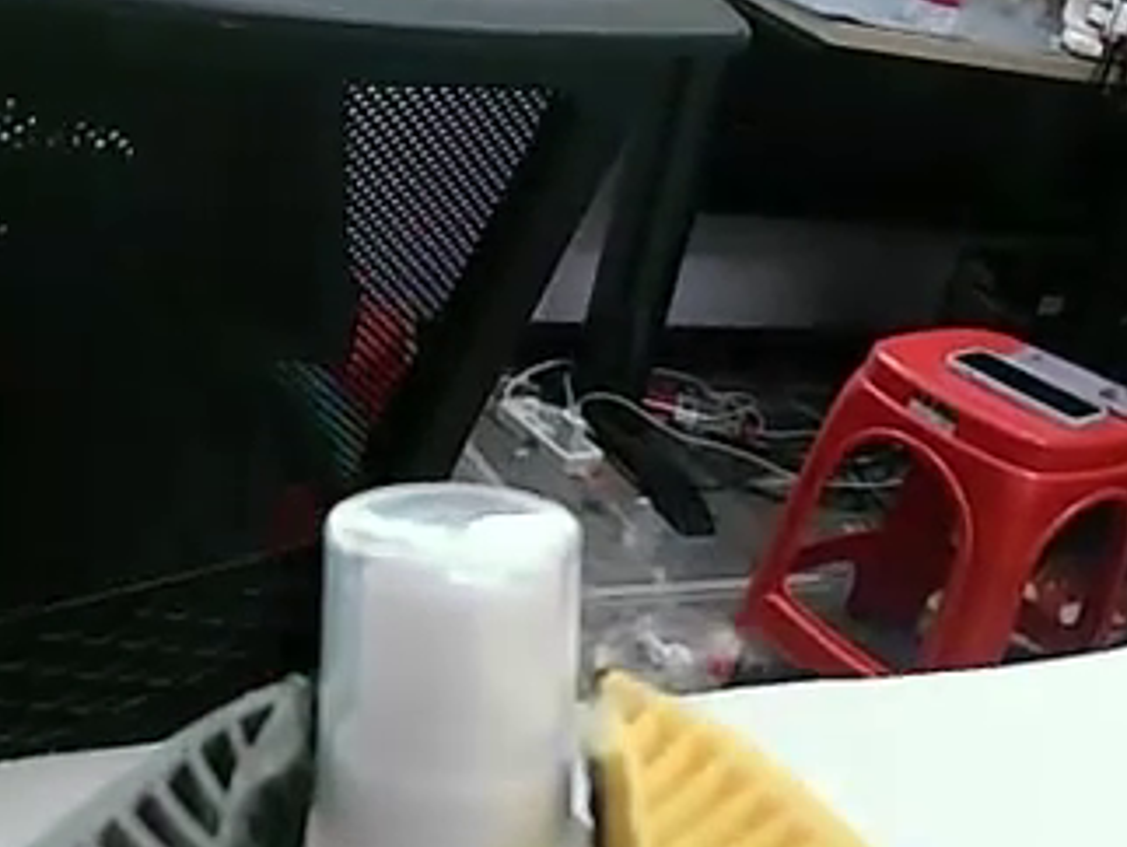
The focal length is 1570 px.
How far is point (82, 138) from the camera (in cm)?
40.3
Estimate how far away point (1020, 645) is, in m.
1.776
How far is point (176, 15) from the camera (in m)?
0.333
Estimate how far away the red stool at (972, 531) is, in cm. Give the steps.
Real size: about 37.1 cm
Endpoints: (808, 460), (1122, 597)
Apparent size = sqrt((1122 - 808)^2 + (597 - 460)^2) = 343 px
Distance = focal length * real size / apparent size = 1570 * 37.1 / 343 = 169.8 cm
